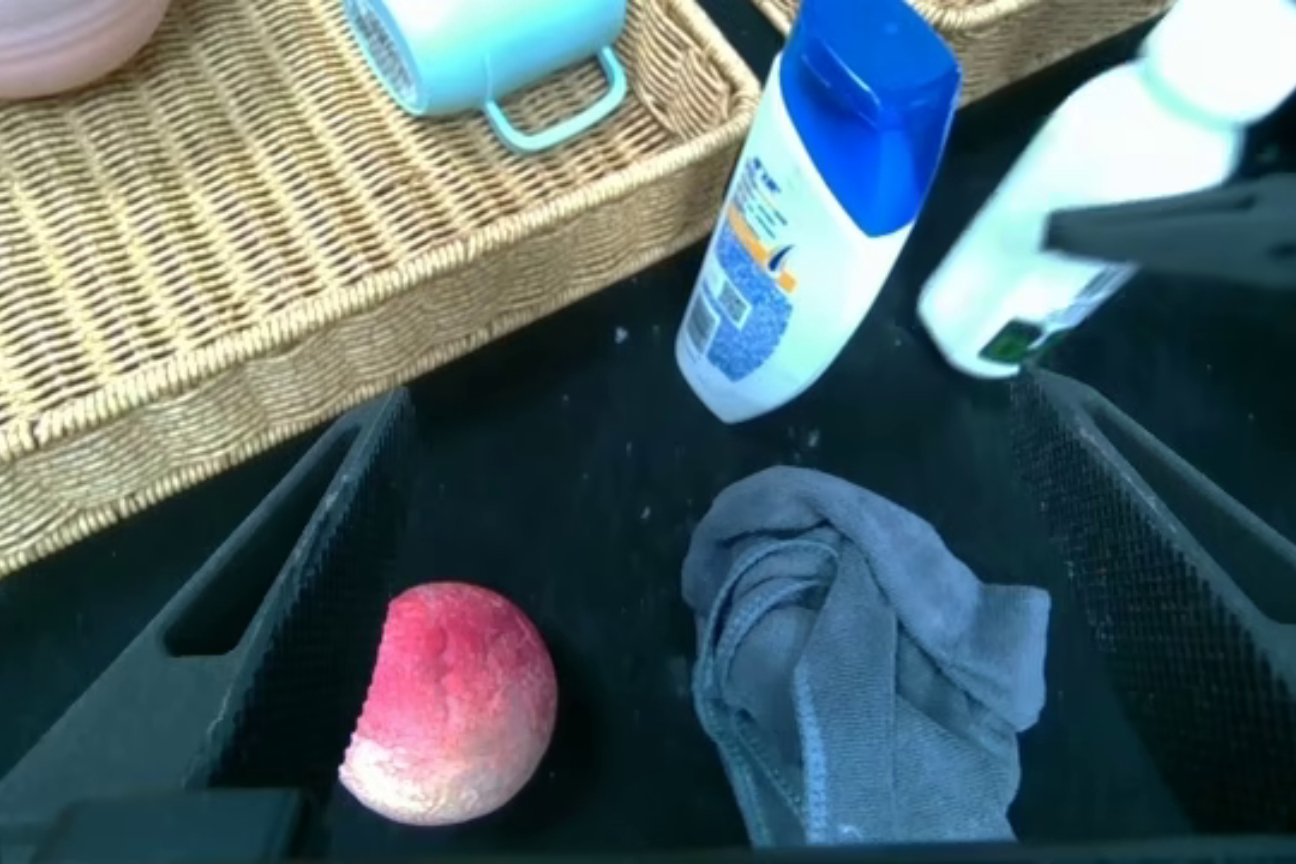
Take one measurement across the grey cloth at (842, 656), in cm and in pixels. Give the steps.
Real size: about 10.7 cm
Opposite edges: (699, 656), (1042, 656)
Apparent size = 1042 - 699 = 343 px
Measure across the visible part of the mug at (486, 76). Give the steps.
Real size: about 10.7 cm
Opposite edges: (380, 76), (625, 76)
Apparent size = 625 - 380 = 245 px
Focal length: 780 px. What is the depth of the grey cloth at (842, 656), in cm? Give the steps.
Distance from the camera = focal length * real size / apparent size = 780 * 10.7 / 343 = 24.3 cm
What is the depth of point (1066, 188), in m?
0.25
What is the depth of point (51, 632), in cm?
25.0
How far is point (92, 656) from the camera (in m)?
0.25
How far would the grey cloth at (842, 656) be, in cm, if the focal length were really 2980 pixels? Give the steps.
Distance from the camera = focal length * real size / apparent size = 2980 * 10.7 / 343 = 93.0 cm
